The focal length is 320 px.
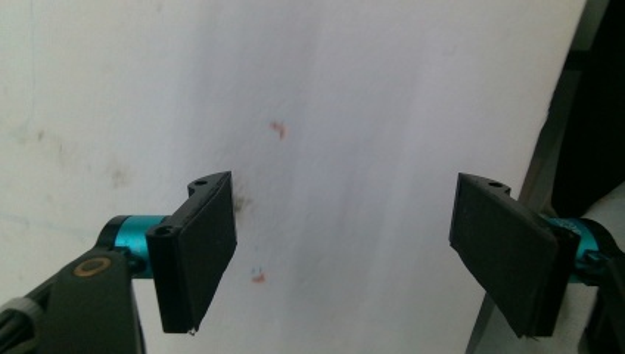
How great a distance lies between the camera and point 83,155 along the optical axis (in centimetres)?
20.7

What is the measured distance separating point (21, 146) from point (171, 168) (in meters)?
0.103

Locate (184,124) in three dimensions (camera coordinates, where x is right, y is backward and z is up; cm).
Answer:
(-7.9, -19.8, 3.3)

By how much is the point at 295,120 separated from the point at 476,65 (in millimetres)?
107

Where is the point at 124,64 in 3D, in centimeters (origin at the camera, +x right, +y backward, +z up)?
(-11.4, -19.3, 6.9)

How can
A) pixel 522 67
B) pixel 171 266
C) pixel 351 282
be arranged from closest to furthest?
1. pixel 171 266
2. pixel 522 67
3. pixel 351 282

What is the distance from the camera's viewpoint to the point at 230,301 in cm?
22.1

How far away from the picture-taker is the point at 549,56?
0.173 metres

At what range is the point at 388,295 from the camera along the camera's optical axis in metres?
0.211

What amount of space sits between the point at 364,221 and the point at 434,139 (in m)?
0.065

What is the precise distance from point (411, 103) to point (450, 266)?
0.344 ft

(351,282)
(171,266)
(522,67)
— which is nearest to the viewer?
(171,266)

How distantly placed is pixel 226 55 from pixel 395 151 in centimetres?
11.5

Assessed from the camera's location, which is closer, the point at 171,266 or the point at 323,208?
the point at 171,266

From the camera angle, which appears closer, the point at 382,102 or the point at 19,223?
the point at 382,102

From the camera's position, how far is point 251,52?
18.6 centimetres

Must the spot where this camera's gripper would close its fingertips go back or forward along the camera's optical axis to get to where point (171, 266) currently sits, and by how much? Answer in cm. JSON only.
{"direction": "back", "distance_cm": 4.5}

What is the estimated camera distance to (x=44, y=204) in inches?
8.52

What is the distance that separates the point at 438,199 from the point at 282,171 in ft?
0.319

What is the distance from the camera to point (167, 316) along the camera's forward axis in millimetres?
71

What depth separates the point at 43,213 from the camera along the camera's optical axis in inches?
8.57

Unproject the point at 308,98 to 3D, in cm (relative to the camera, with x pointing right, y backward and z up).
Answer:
(-0.2, -18.8, 4.7)

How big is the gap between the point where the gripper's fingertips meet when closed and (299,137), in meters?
0.088

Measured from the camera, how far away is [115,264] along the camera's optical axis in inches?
2.53

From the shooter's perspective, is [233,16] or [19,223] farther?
[19,223]

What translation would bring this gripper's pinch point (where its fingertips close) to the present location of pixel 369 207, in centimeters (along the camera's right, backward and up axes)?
(2.6, -8.6, -1.1)

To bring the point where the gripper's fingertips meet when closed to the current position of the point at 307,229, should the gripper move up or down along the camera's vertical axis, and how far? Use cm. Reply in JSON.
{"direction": "down", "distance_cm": 2.6}
